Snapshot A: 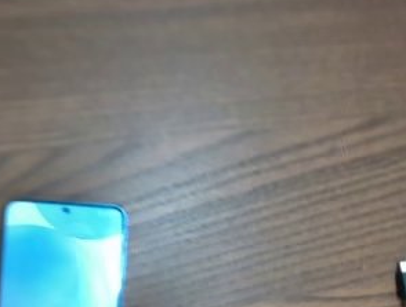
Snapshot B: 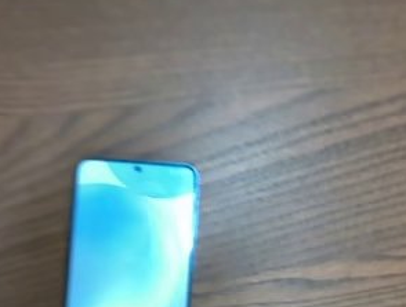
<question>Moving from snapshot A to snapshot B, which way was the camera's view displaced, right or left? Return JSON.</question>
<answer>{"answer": "left"}</answer>
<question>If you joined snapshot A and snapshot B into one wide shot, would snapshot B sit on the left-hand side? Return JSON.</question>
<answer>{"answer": "yes"}</answer>
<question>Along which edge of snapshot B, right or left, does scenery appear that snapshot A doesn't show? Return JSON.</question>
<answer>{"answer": "left"}</answer>
